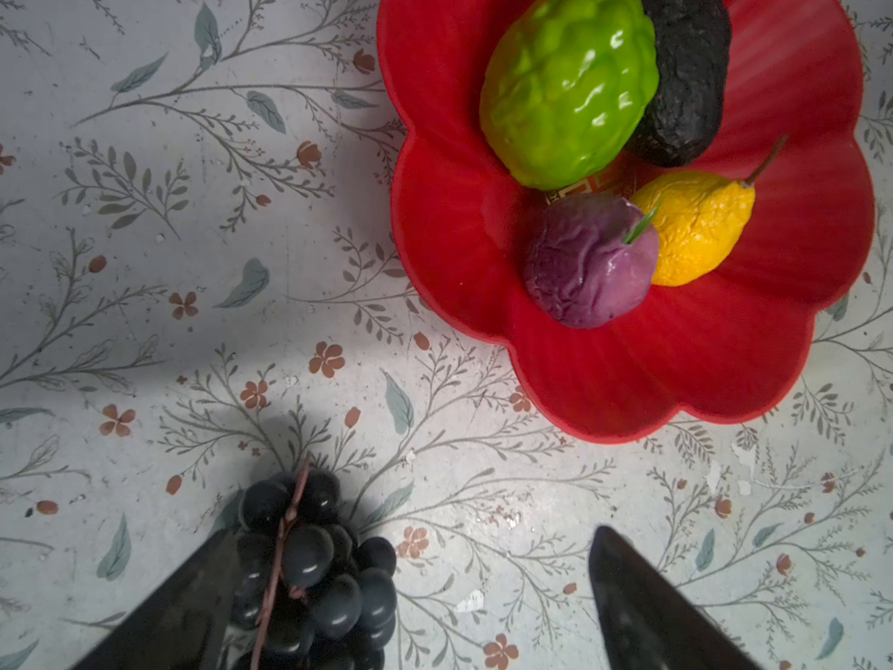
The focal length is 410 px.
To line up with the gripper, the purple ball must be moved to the left in this image.
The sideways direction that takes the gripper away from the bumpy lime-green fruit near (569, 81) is left.
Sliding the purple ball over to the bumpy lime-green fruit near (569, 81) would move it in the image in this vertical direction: up.
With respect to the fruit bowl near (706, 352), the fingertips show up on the left side of the frame.
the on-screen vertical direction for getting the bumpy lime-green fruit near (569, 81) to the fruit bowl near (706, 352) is down
